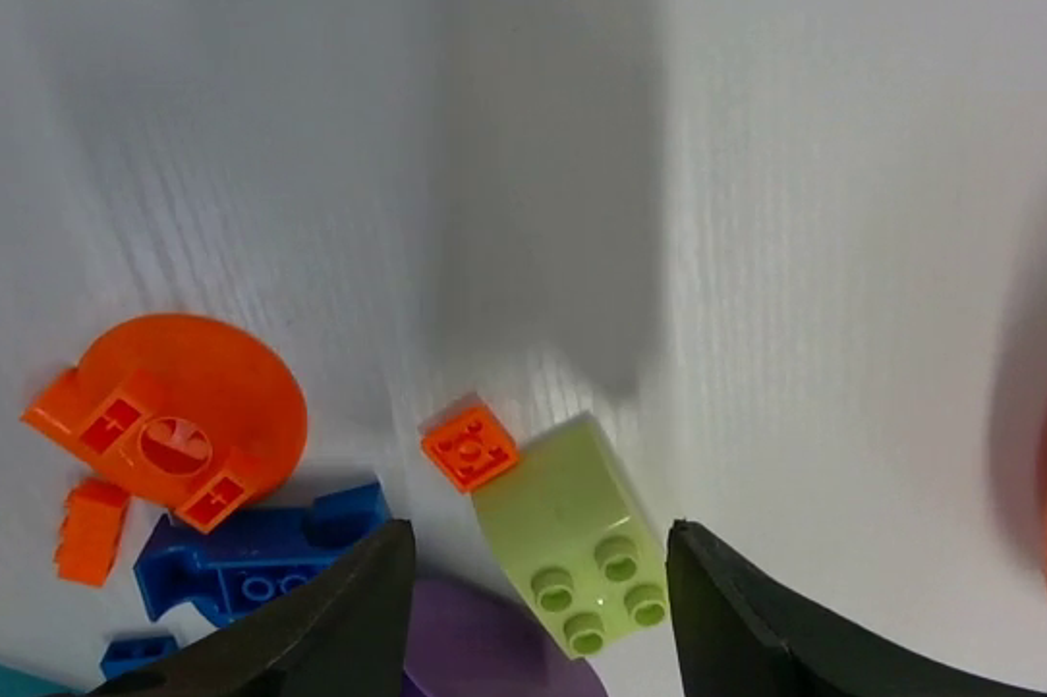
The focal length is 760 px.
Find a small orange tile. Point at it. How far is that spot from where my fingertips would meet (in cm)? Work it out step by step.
Where the fingertips would meet: pixel (538, 535), depth: about 14.9 cm
Small orange tile: pixel (472, 448), depth: about 17.1 cm
Ahead = object depth - fingertip depth = 17.1 - 14.9 = 2.2 cm
Right of the fingertips: about -1.5 cm
Down from the fingertips: about -1.6 cm
Straight-line distance = sqrt(ahead^2 + right^2 + down^2) = sqrt(2.2^2 + (-1.5)^2 + (-1.6)^2) = 3.1 cm
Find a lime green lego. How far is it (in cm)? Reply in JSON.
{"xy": [563, 522], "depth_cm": 16.6}
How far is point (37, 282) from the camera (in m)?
0.144
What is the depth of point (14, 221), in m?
0.138
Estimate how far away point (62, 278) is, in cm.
14.4
